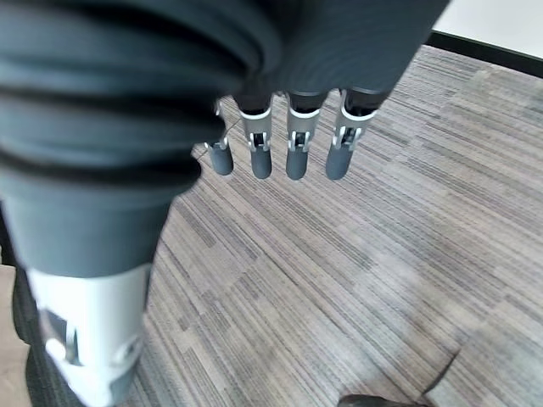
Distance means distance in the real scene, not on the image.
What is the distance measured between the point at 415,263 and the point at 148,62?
624 mm

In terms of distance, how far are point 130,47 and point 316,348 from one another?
23.66 inches

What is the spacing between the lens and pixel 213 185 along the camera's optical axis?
80.9 cm

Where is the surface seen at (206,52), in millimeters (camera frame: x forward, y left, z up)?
(45, 9, 28)

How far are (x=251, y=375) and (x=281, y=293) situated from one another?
0.583 ft

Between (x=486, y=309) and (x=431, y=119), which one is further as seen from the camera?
(x=431, y=119)

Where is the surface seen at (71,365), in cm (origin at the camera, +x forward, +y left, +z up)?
(7.4, 5.2, -4.1)

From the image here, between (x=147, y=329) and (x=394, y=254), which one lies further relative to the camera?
(x=147, y=329)

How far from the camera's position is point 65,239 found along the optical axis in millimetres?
73

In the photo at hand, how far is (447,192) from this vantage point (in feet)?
1.922

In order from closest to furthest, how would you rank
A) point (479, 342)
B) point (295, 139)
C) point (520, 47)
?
1. point (295, 139)
2. point (479, 342)
3. point (520, 47)

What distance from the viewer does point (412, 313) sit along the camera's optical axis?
0.519 meters

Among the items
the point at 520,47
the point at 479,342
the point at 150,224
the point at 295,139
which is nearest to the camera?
the point at 150,224

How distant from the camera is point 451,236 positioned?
55.0 cm

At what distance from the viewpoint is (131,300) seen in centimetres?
7.2

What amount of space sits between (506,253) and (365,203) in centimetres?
27.5

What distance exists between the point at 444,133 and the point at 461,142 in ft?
0.138

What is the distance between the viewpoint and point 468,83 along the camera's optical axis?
2.196ft

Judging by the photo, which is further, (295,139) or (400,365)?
(400,365)

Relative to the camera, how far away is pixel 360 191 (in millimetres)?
651

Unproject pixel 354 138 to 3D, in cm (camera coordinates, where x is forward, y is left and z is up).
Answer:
(14.2, -5.0, 4.2)

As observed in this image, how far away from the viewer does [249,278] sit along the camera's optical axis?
0.654 meters

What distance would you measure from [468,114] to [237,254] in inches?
25.88
